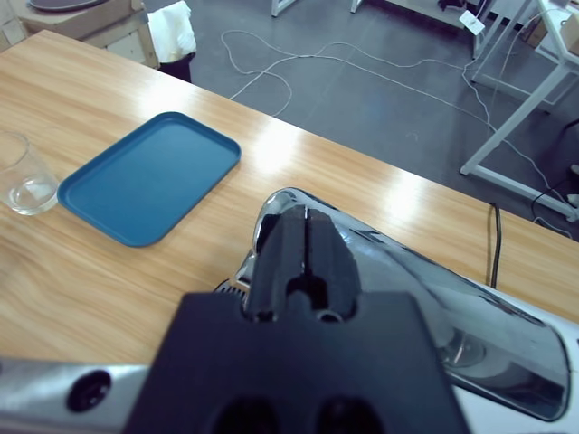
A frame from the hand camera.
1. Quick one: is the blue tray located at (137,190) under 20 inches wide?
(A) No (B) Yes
(B)
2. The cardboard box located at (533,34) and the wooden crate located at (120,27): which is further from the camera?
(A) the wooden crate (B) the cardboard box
(B)
